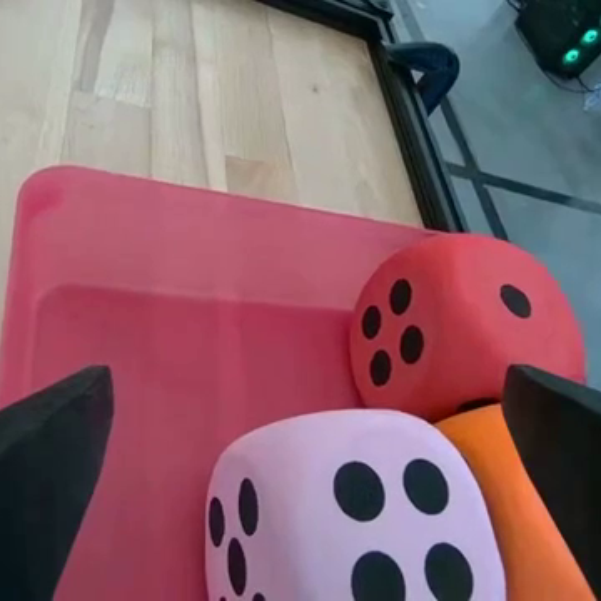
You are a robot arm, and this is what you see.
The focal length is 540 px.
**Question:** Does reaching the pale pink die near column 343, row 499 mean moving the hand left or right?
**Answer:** Right

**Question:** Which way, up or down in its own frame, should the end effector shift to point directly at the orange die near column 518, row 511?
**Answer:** Down

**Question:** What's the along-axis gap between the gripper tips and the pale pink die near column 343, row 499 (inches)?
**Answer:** Approximately 1.4 in

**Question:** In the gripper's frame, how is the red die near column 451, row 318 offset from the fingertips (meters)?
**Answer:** 0.070 m to the right / 0.033 m down / 0.119 m forward

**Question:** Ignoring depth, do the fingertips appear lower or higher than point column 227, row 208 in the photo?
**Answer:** Lower

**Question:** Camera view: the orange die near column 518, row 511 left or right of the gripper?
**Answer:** Right

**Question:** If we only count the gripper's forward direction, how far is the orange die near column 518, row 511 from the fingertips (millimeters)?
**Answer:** Approximately 59 mm

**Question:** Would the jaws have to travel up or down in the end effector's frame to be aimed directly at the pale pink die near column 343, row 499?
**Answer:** Down

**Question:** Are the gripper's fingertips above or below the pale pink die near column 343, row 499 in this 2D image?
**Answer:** Above

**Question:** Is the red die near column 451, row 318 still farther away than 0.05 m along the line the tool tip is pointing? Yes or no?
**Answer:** Yes

